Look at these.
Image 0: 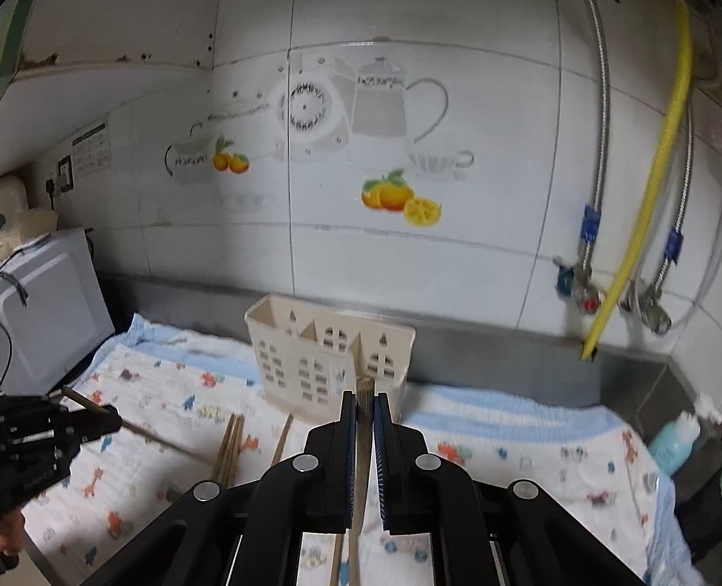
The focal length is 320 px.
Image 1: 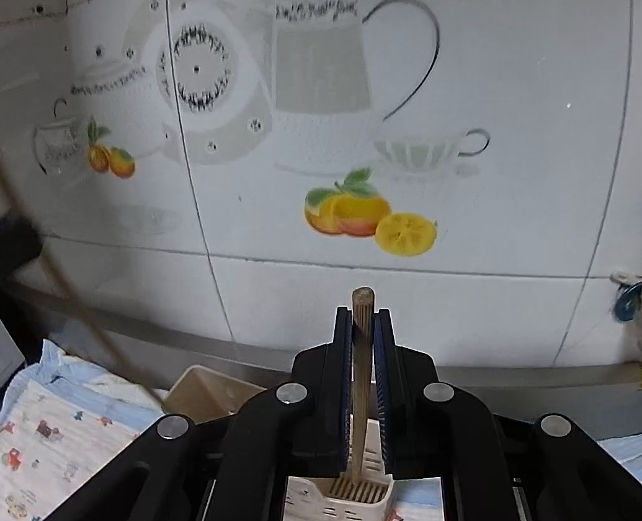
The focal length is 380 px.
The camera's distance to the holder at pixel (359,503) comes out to 25.0 centimetres.
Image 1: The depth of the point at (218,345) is 39.9 centimetres.
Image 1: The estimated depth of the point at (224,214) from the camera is 31.3 centimetres.
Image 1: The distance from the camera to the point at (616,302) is 26.0 centimetres.
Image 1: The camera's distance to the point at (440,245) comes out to 27.8 centimetres.
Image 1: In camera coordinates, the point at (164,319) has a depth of 42.1 centimetres.
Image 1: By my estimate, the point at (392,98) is 22.8 centimetres from the camera.
